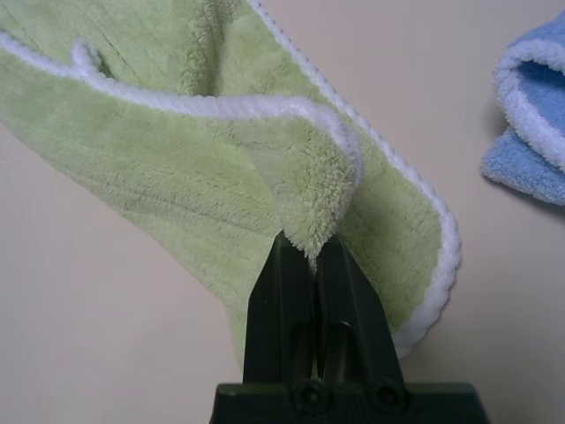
Query: I'm wondering how far the spot at (367, 104) is from the spot at (89, 383).
(A) 1507 mm (B) 416 mm (C) 219 mm (D) 792 mm
Result: (C) 219 mm
Query: the camera and the spot at (405, 27) less than 100 mm apart?
(A) Yes (B) No
Result: (B) No
Query: What's the camera's distance to the spot at (49, 273)?
(A) 210 mm (B) 875 mm (C) 428 mm (D) 103 mm
Result: (A) 210 mm
Query: What distance is the spot at (432, 103) from the camera at?
(A) 494 mm (B) 188 mm (C) 305 mm
Result: (B) 188 mm
